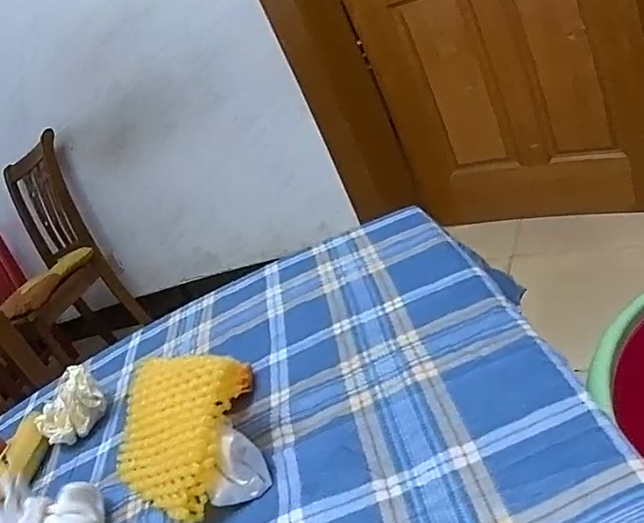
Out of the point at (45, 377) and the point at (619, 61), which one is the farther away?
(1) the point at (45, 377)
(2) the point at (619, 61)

(1) the point at (45, 377)

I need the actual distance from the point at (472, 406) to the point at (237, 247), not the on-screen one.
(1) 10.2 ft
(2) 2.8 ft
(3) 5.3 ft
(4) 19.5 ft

(3) 5.3 ft

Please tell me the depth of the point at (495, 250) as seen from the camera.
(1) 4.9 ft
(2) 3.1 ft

(1) 4.9 ft

